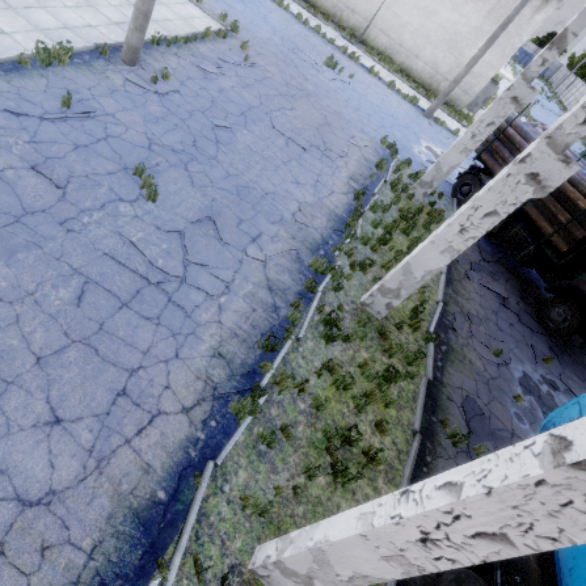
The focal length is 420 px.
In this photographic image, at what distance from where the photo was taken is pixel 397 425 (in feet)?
28.3

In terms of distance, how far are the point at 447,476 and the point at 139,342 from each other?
15.5 ft

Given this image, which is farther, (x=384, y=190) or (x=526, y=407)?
(x=384, y=190)

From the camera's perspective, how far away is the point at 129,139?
930cm

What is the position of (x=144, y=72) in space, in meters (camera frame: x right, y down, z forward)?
(-4.37, -6.49, 11.36)

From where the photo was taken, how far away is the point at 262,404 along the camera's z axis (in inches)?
284

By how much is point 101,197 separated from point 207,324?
3357mm

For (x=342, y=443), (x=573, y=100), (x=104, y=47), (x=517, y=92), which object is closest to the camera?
(x=342, y=443)

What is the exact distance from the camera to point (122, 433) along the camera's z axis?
5735mm

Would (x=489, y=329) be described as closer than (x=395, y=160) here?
Yes

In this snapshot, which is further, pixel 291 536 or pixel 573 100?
pixel 573 100

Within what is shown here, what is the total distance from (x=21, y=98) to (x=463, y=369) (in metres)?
11.9

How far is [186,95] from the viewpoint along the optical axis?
1187 centimetres

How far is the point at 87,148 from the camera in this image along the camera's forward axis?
8.40 meters

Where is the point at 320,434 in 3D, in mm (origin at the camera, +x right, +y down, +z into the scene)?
(420, 2368, 7522)

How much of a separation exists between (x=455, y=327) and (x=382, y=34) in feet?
76.9

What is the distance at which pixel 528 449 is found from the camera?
319cm

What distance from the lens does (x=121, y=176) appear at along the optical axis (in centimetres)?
847

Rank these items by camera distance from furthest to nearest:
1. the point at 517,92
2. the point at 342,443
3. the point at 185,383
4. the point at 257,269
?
the point at 517,92
the point at 257,269
the point at 342,443
the point at 185,383

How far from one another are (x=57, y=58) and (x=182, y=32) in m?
6.70

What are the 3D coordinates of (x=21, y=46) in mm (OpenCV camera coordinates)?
(-6729, -6104, 9187)

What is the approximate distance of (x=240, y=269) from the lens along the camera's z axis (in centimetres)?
879

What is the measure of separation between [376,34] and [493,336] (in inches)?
914
